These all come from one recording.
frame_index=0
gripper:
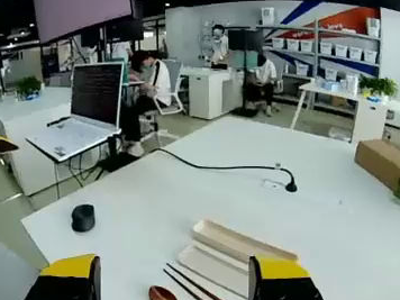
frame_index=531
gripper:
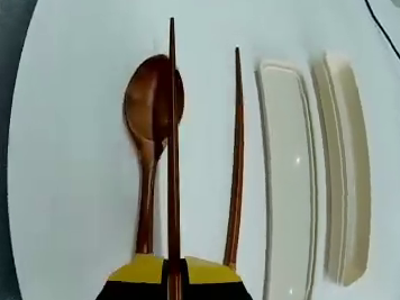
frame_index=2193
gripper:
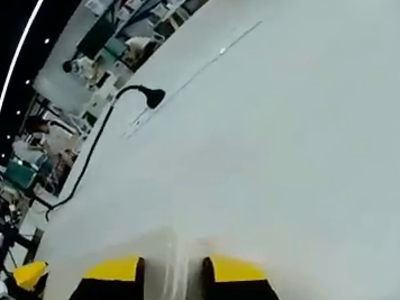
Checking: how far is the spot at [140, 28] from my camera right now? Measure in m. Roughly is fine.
5.1 metres

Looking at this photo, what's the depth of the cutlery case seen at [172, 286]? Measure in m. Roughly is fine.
0.1 metres

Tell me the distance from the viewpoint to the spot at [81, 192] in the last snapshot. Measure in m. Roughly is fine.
0.5 metres

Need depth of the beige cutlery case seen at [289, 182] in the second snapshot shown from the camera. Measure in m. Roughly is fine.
0.2 metres

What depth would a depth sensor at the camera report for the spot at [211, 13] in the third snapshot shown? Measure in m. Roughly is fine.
0.5 metres

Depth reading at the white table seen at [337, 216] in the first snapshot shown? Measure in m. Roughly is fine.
0.6 metres

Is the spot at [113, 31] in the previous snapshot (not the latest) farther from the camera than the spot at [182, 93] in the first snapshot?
no

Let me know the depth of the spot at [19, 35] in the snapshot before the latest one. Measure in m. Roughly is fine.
0.2 metres

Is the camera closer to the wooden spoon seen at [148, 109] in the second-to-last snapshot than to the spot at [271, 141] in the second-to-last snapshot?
yes

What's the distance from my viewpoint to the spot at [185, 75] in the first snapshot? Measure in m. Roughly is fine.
4.2 metres

